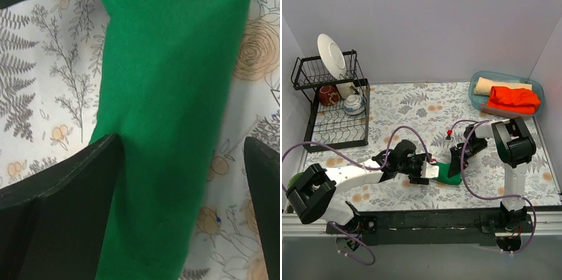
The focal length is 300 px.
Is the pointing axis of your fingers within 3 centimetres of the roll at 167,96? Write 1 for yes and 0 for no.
1
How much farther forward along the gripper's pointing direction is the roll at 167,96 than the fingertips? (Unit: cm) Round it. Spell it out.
Two centimetres.
